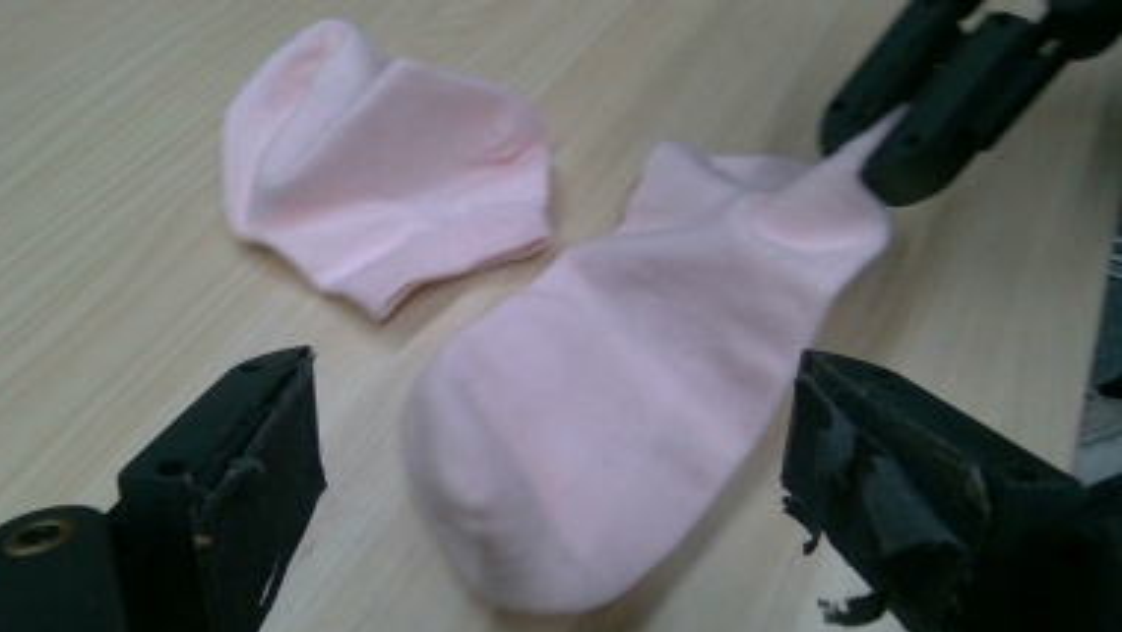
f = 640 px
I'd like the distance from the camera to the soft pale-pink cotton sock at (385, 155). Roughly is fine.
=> 203 mm
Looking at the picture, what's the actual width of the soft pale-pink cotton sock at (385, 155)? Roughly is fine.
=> 75 mm
